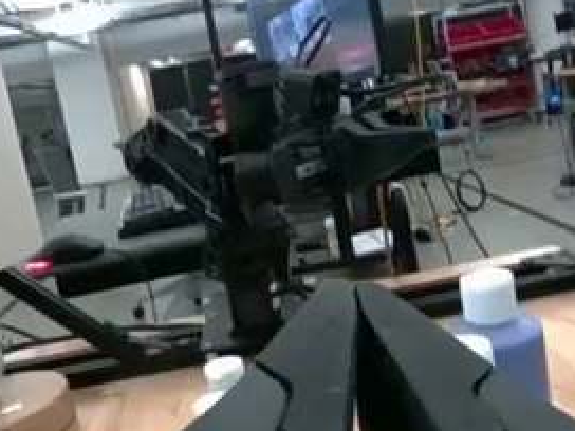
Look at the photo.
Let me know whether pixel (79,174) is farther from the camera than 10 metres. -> No.
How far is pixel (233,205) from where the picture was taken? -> 0.74 metres.
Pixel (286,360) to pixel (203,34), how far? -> 5.05 metres.
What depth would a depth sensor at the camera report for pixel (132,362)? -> 0.75 metres.
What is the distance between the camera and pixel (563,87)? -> 5.34 metres.
